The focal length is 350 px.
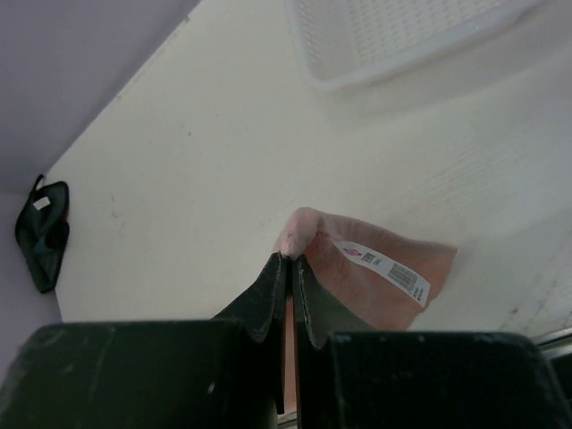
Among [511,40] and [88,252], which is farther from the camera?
[88,252]

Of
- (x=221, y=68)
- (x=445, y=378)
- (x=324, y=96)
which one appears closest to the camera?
(x=445, y=378)

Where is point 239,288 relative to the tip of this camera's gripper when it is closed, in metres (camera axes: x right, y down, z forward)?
(-0.085, 0.093, 0.422)

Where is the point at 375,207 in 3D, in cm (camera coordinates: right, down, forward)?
(10.8, -1.6, 46.1)

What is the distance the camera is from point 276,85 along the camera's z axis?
544mm

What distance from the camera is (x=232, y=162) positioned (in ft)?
1.917

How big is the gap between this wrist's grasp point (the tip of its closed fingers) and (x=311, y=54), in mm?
337

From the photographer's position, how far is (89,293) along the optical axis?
2.586ft

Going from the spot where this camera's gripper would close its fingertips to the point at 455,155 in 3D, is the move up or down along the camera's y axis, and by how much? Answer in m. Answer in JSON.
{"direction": "up", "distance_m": 0.094}

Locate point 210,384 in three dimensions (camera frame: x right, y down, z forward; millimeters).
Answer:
(-8, 15, 32)

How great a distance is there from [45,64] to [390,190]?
2.179 feet

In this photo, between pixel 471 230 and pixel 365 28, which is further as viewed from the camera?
pixel 365 28

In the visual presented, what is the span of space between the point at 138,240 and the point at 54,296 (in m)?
0.384

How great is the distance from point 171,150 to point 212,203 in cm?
14.8

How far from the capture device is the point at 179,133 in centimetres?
65.1

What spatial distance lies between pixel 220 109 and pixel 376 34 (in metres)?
0.279

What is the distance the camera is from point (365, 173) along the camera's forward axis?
0.469 metres

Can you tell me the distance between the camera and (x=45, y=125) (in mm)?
771

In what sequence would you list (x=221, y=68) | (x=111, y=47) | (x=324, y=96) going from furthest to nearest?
(x=111, y=47) → (x=221, y=68) → (x=324, y=96)

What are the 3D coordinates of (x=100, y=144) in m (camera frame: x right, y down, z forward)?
(-0.431, -0.170, 0.780)

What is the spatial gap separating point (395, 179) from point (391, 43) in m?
0.177

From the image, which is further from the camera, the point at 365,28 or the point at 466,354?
the point at 365,28

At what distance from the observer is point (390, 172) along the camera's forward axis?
0.452m

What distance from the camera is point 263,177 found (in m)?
0.553

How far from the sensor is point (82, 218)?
0.810 metres

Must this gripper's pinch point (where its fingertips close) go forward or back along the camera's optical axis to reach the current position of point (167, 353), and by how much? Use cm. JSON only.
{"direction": "back", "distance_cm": 11.7}

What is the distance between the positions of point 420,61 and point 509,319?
0.321 metres
